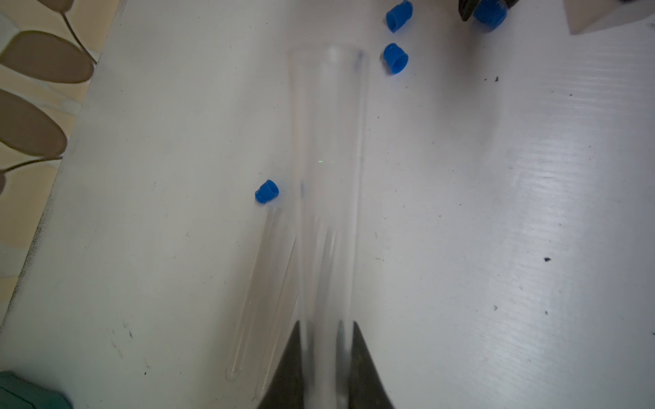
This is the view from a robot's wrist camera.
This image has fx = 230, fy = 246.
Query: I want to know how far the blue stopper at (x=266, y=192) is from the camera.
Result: About 21.5 centimetres
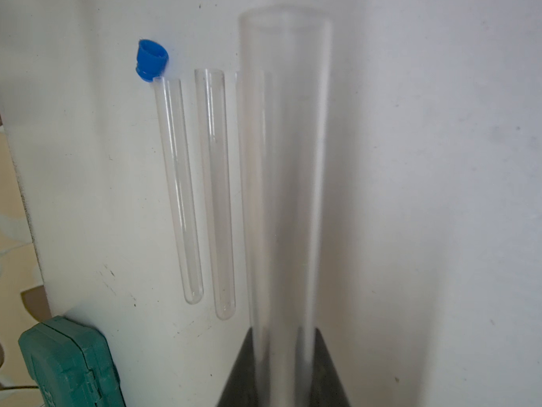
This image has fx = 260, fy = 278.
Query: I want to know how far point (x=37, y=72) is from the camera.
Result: About 29.4 centimetres
